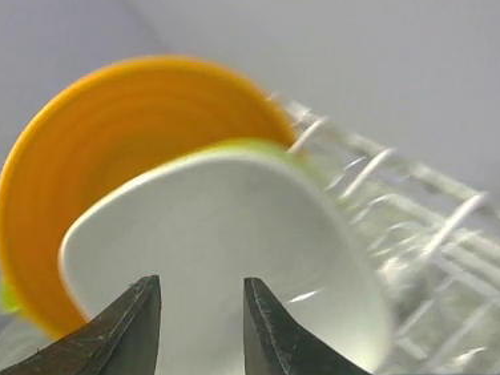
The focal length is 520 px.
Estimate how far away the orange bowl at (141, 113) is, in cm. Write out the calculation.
True size ≈ 11.0 cm
Edges: (2, 269), (229, 71)
Size in the image = √((229 − 2)² + (269 − 71)²) = 301 px
Depth = focal length × true size / size in the image = 520 × 11.0 / 301 = 19.0 cm
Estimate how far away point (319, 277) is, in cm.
17.1
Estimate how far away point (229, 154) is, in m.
0.146
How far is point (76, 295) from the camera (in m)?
0.189
